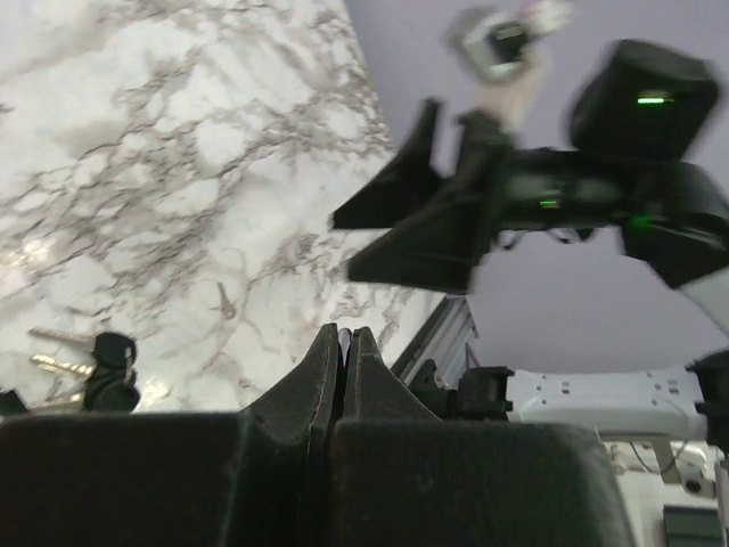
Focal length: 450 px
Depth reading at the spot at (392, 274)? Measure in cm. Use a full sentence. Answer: From the lens, the spot at (392, 274) is about 28.2 centimetres away.
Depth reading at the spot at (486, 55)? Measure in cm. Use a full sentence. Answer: From the lens, the spot at (486, 55) is about 26.1 centimetres away.
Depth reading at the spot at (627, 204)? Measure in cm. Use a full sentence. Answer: From the lens, the spot at (627, 204) is about 31.2 centimetres away.
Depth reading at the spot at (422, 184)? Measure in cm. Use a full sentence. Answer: From the lens, the spot at (422, 184) is about 34.6 centimetres away.
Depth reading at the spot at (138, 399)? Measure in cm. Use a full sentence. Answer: From the lens, the spot at (138, 399) is about 30.0 centimetres away.
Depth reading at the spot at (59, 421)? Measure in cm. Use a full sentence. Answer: From the lens, the spot at (59, 421) is about 3.4 centimetres away.
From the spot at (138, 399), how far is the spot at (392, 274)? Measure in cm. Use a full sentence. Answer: Measured point to point, the spot at (138, 399) and the spot at (392, 274) are 19.1 centimetres apart.
